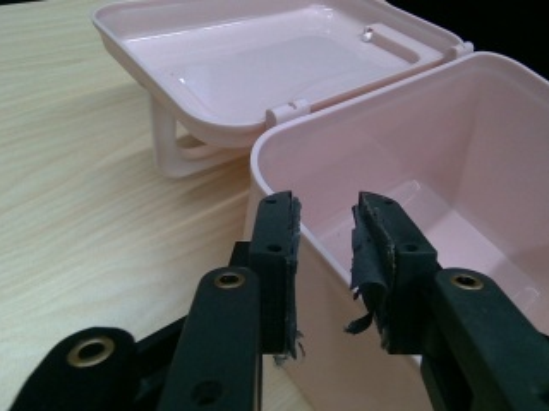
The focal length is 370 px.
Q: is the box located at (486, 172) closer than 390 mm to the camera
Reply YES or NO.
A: YES
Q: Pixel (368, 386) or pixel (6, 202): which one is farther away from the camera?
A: pixel (6, 202)
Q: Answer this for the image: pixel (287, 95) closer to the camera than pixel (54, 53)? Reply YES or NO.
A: YES
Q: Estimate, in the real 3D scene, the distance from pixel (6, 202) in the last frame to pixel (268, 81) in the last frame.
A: 195 mm
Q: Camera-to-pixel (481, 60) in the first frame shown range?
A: 240 mm
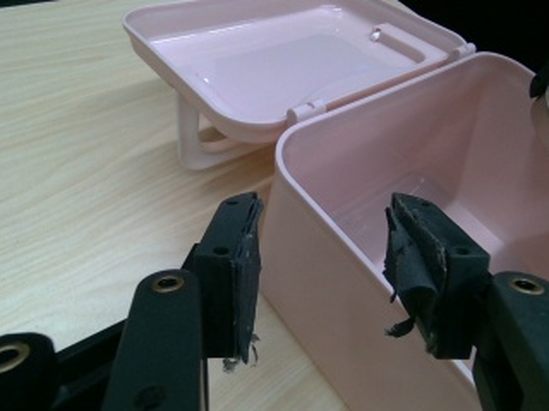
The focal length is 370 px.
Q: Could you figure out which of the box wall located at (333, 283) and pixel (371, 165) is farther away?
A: pixel (371, 165)
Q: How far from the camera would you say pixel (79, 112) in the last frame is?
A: 331 mm
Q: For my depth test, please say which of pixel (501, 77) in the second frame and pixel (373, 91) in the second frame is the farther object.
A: pixel (501, 77) in the second frame
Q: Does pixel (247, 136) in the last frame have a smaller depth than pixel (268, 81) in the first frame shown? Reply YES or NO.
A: YES
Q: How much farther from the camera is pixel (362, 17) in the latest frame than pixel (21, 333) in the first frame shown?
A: 122 mm
